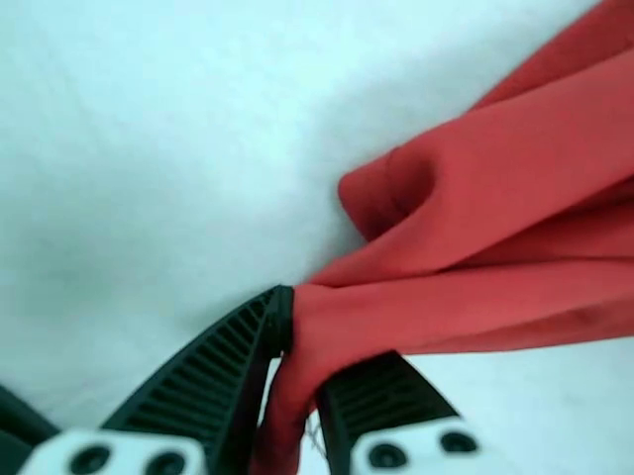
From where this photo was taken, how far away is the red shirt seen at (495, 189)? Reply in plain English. Depth: 100 millimetres.
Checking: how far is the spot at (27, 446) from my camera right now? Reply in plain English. 139 millimetres or so.
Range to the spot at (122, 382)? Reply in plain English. The camera is 139 millimetres from the spot at (122, 382).
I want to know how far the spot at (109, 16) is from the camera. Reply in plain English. 96 millimetres, roughly.
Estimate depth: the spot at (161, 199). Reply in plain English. Roughly 114 millimetres.
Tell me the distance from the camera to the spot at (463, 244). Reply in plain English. 106 millimetres, roughly.
